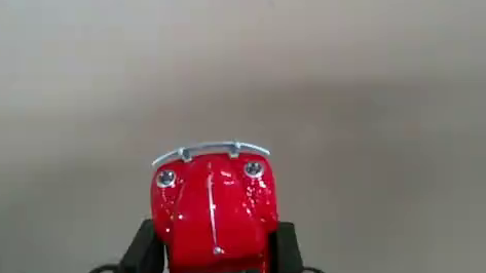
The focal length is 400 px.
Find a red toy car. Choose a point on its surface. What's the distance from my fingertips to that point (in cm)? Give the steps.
Where the fingertips would meet: pixel (220, 240), depth: about 15.6 cm
Red toy car: pixel (213, 190), depth: about 13.4 cm
Forward = object depth - fingertip depth = 13.4 - 15.6 = -2.2 cm
Right of the fingertips: about -0.1 cm
Down from the fingertips: about -2.4 cm
Total distance = sqrt(forward^2 + right^2 + down^2) = sqrt((-2.2)^2 + (-0.1)^2 + (-2.4)^2) = 3.3 cm
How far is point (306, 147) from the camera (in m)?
0.303
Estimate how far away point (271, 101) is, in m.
0.293
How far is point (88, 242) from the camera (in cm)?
31.8
